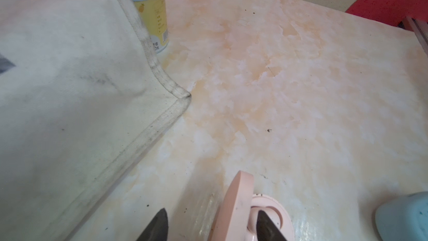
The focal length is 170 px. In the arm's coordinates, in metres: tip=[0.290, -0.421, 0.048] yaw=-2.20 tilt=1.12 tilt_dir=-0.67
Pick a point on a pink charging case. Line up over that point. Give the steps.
Pink charging case: at (235, 225)
Where the gripper would land: (207, 227)
Offset right in the image ≈ 0.010 m
Offset up in the image ≈ -0.005 m
Image right, in the arm's axes = (cos(yaw), sin(yaw)) = (cos(-2.20), sin(-2.20)) = (-0.589, -0.808)
Image up, in the arm's axes = (-sin(yaw), cos(yaw)) = (0.808, -0.589)
Move = offset right · image right + offset up · image up = 0.010 · (-0.589, -0.808) + (-0.005) · (0.808, -0.589) = (-0.010, -0.005) m
Goal = tip + move = (0.290, -0.421) + (-0.010, -0.005) = (0.280, -0.426) m
Length of the move = √((-0.010)² + (-0.005)²) = 0.011 m
Already lined up (within 0.02 m)? 0.011 < 0.02, so yes
